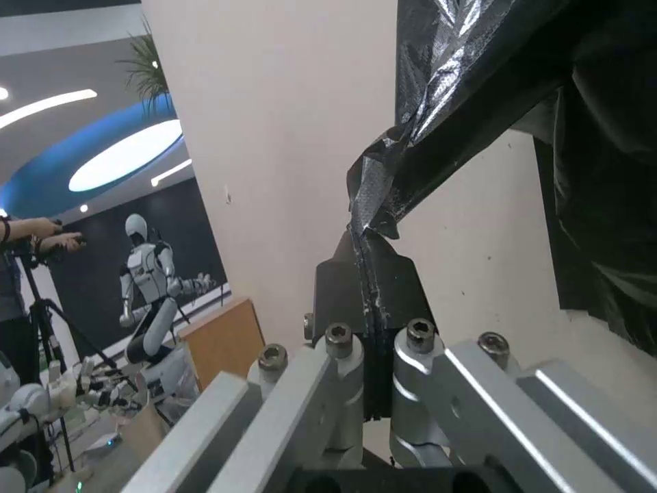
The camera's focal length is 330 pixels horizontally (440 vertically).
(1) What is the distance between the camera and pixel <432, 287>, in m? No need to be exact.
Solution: 0.57 metres
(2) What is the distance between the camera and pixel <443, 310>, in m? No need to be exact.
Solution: 0.57 metres
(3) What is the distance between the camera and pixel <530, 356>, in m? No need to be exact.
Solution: 0.46 metres
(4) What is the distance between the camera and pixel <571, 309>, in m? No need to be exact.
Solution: 0.40 metres
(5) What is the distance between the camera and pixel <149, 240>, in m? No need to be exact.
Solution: 2.86 metres
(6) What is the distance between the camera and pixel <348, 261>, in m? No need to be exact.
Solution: 0.13 metres
